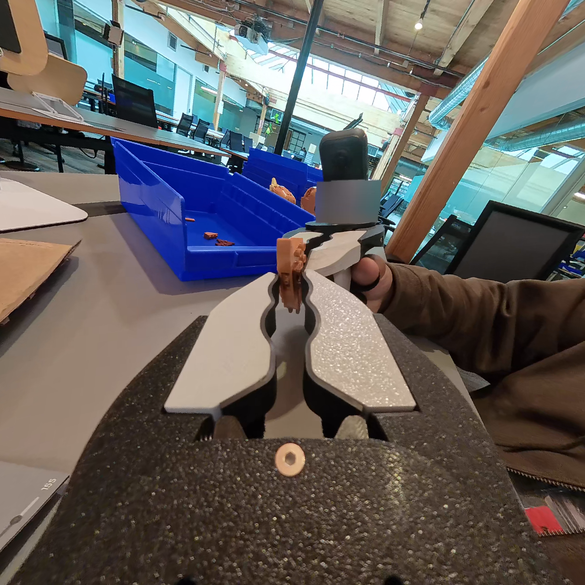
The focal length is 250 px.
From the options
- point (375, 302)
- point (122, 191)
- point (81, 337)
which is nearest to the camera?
point (81, 337)

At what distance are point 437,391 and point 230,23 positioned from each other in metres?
7.160

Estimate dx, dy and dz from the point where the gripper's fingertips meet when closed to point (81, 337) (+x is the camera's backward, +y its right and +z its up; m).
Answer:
(-0.048, -0.164, -0.045)

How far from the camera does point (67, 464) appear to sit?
0.128 m

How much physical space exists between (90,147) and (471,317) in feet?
7.113

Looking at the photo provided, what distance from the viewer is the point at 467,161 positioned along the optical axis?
4.793ft

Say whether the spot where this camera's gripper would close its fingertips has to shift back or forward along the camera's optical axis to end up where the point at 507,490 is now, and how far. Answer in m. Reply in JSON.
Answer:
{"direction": "back", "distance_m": 0.096}

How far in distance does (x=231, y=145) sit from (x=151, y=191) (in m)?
4.884

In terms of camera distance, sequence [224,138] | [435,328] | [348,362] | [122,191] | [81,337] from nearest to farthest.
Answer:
[348,362] < [81,337] < [435,328] < [122,191] < [224,138]

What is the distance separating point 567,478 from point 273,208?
1.569ft

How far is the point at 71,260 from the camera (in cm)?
26.7

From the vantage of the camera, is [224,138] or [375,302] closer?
[375,302]

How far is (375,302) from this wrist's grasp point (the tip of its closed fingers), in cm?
18.0

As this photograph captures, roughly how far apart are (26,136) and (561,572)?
2170 mm

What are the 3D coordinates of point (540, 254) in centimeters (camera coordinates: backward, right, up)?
(-73.9, 74.5, 11.3)

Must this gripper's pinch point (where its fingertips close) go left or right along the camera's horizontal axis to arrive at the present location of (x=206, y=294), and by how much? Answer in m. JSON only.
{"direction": "left", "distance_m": 0.102}

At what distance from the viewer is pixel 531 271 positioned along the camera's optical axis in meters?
0.756

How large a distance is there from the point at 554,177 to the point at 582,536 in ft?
14.840

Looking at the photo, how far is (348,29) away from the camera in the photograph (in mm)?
4451

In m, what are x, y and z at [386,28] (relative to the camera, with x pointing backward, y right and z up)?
(-4.163, 1.594, 4.484)

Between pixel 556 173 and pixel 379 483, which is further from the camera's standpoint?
pixel 556 173

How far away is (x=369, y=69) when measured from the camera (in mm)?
4753

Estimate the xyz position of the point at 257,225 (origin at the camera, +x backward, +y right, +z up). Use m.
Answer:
(-0.472, -0.067, 0.130)

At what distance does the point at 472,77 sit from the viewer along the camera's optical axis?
10.891 feet

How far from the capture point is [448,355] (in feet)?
1.156

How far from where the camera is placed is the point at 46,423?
0.458 ft

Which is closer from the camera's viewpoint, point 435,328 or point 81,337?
point 81,337
